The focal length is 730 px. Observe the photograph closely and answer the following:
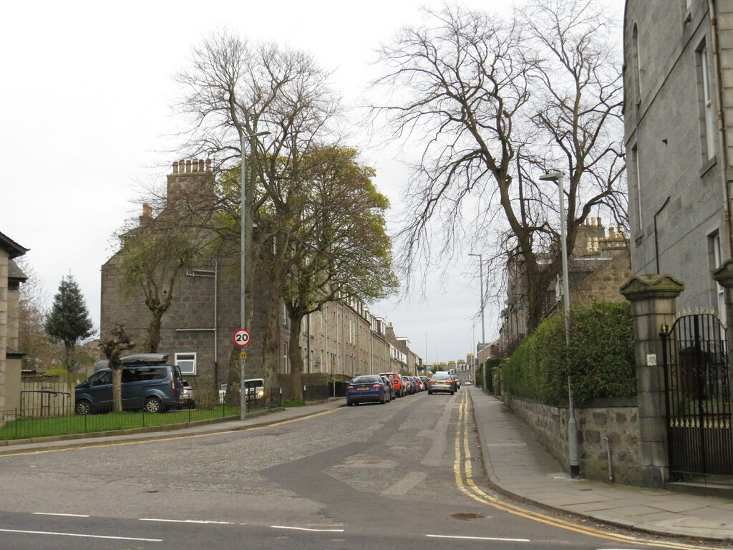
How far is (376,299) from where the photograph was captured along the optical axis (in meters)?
42.8

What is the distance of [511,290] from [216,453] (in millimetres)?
12699

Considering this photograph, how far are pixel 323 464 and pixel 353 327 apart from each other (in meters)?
62.2

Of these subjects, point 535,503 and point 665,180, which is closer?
point 535,503

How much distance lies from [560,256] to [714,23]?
10.8 meters

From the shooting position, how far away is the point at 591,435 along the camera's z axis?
40.0ft

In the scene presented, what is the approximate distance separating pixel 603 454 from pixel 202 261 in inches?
1225

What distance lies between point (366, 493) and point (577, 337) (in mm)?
4430

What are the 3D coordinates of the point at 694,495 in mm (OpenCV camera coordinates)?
(4700, 3162, 10492)

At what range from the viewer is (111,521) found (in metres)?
8.93

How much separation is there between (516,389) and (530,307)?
295 centimetres

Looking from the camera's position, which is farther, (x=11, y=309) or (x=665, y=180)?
(x=11, y=309)

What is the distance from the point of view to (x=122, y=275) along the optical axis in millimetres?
40906

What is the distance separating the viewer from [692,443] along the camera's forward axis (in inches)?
424

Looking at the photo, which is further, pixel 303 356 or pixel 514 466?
pixel 303 356

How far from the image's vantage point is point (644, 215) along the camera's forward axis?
2134 centimetres

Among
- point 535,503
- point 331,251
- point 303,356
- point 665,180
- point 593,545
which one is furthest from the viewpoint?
point 303,356

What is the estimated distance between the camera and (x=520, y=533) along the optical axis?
8.36 metres

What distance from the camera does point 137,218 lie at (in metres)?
33.4

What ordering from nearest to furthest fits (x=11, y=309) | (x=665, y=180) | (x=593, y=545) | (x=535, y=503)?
(x=593, y=545) → (x=535, y=503) → (x=665, y=180) → (x=11, y=309)

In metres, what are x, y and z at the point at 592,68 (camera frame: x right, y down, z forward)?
(7.76, -7.10, 25.19)

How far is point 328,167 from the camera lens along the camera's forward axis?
115ft

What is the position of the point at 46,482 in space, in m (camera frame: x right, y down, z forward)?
(-5.37, 3.48, 12.31)
